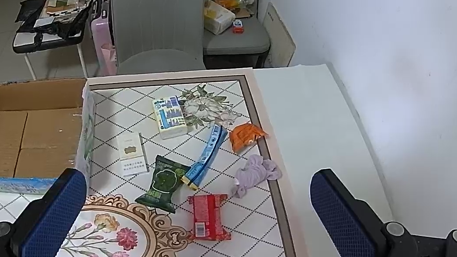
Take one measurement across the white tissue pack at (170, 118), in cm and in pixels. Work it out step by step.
True size ~ 9.4 cm
Edge pixels: (166, 97), (174, 135)
Apparent size = sqrt((174 - 166)**2 + (135 - 97)**2) = 39 px
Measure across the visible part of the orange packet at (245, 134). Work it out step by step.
True size ~ 7.7 cm
Edge pixels: (231, 145), (258, 126)
Apparent size = sqrt((258 - 231)**2 + (145 - 126)**2) = 33 px
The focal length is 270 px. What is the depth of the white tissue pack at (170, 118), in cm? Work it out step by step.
Depth = focal length * true size / apparent size = 270 * 9.4 / 39 = 65.1 cm
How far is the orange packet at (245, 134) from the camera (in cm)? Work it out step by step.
Depth = focal length * true size / apparent size = 270 * 7.7 / 33 = 63.0 cm
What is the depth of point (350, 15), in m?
0.725
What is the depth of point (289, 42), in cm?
117.8
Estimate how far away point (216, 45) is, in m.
1.291
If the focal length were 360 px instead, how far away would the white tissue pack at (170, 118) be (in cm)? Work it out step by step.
Depth = focal length * true size / apparent size = 360 * 9.4 / 39 = 86.8 cm
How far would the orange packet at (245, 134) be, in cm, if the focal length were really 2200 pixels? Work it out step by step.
Depth = focal length * true size / apparent size = 2200 * 7.7 / 33 = 513.3 cm
